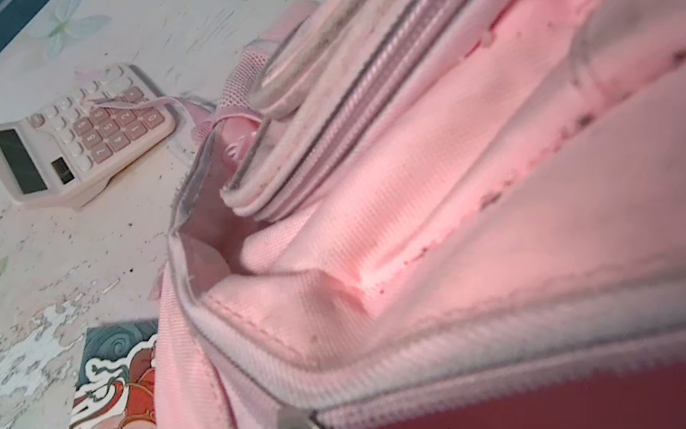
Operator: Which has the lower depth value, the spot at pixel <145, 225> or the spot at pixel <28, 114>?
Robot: The spot at pixel <145, 225>.
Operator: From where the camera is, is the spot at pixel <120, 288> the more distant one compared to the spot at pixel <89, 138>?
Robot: No.
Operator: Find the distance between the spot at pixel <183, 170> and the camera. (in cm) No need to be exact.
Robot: Approx. 42 cm.
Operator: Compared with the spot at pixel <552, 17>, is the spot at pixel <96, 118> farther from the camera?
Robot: Yes.
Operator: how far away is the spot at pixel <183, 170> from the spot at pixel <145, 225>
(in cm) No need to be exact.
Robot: Approx. 5 cm.
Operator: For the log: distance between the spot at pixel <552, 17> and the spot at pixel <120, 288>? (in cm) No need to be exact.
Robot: Approx. 35 cm.
